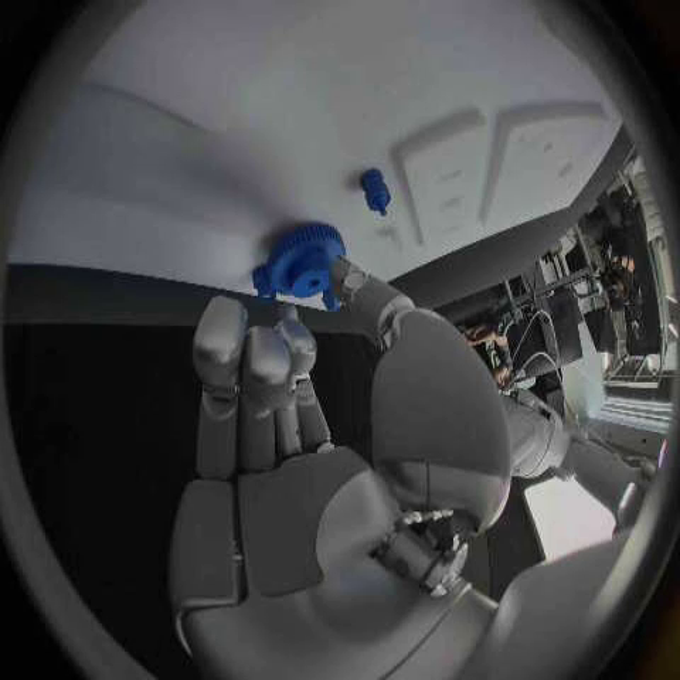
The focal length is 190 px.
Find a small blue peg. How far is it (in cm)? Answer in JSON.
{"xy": [374, 189], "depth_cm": 8.7}
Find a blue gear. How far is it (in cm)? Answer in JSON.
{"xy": [299, 262], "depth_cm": 12.4}
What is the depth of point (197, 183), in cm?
6.4
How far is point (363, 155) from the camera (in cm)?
7.9
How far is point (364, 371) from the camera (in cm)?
127.3
